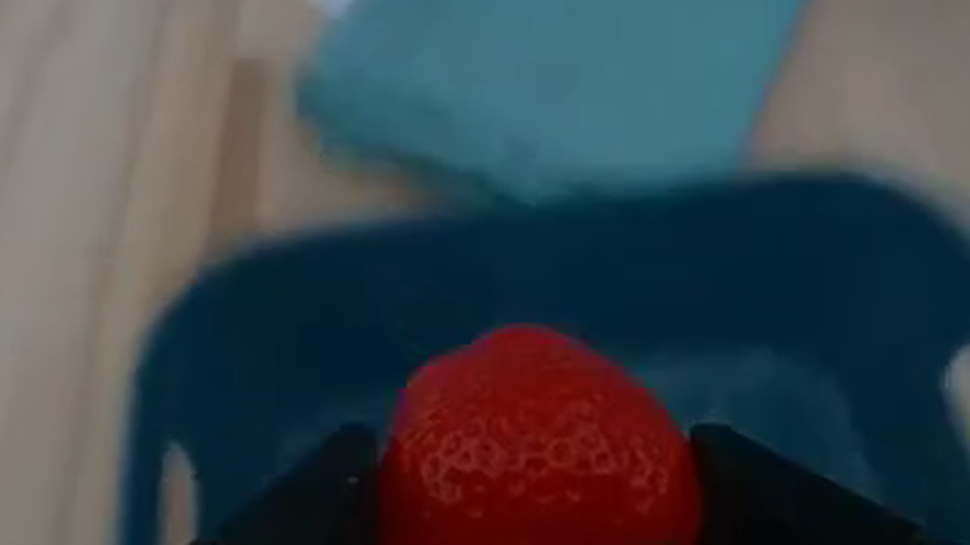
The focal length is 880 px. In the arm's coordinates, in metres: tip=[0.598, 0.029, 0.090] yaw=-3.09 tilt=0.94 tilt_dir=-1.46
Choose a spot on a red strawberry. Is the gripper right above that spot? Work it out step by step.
Red strawberry: at (535, 483)
Spot straight below the gripper: (537, 473)
Gap right in the image ≈ 0.000 m
Gap up in the image ≈ -0.008 m
Image right, in the arm's axes = (cos(yaw), sin(yaw)) = (cos(-3.09), sin(-3.09)) = (-0.999, -0.052)
Image up, in the arm's axes = (-sin(yaw), cos(yaw)) = (0.052, -0.999)
Move = gap right × image right + gap up × image up = 0.000 × (-0.999, -0.052) + (-0.008) × (0.052, -0.999) = (0.000, 0.008) m
Goal = tip + move = (0.598, 0.029) + (0.000, 0.008) = (0.598, 0.037) m
Distance to move = √(0.000² + 0.008²) = 0.008 m
Lined up (within 0.02 m)? 0.008 < 0.02, so yes
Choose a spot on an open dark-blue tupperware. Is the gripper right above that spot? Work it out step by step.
Open dark-blue tupperware: at (806, 313)
Spot straight below the gripper: (537, 473)
Gap right in the image ≈ 0.064 m
Gap up in the image ≈ 0.067 m
Image right, in the arm's axes = (cos(yaw), sin(yaw)) = (cos(-3.09), sin(-3.09)) = (-0.999, -0.052)
Image up, in the arm's axes = (-sin(yaw), cos(yaw)) = (0.052, -0.999)
Move = gap right × image right + gap up × image up = 0.064 × (-0.999, -0.052) + 0.067 × (0.052, -0.999) = (-0.060, -0.070) m
Goal = tip + move = (0.598, 0.029) + (-0.060, -0.070) = (0.538, -0.041) m
Distance to move = √((-0.060)² + (-0.070)²) = 0.092 m
Lined up (within 0.02 m)? 0.092 ≥ 0.02, so no
